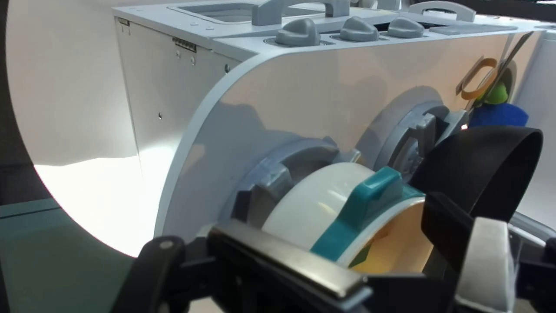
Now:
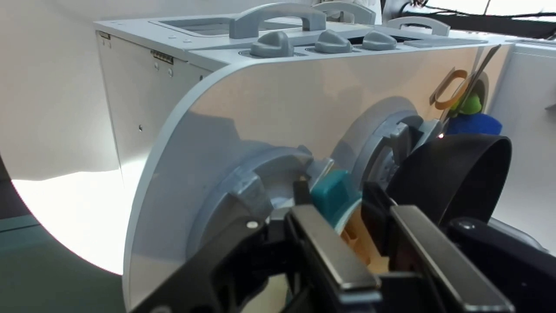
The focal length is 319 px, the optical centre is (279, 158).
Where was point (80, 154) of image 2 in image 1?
[99, 141]
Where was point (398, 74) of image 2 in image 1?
[425, 63]
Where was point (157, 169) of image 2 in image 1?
[187, 160]
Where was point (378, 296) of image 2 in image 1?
on the gripper
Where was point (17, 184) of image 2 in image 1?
[39, 169]
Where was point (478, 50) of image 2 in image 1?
[509, 37]
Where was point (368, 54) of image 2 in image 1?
[396, 43]
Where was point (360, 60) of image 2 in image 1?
[388, 49]
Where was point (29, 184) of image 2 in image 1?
[50, 170]
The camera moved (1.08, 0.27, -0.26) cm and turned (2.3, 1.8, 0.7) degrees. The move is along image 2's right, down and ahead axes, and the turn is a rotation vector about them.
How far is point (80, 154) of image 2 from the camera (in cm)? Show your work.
Same point in image 1: (99, 141)
Lens distortion: small
Corrected for the turn = (99, 141) rotated by (-2.3, -1.8, -0.7) degrees = (86, 156)
Shift in x = 86 - 80 = 6 px, too small to triangulate
Depth ≈ 55.2 cm
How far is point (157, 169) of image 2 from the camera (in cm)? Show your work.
Same point in image 1: (187, 160)
Lens distortion: small
Corrected for the turn = (187, 160) rotated by (-2.3, -1.8, -0.7) degrees = (176, 174)
Shift in x = 176 - 157 = 19 px
Pixels from centre = 176 - 279 = -103 px
Depth = (focal length * move right - pixels from centre * move ahead) / shift = (319 * 1.08 - (-103) * (-0.26)) / 19 = (344.52 - 26.78) / 19 = 317.74 / 19 = 16.7 cm
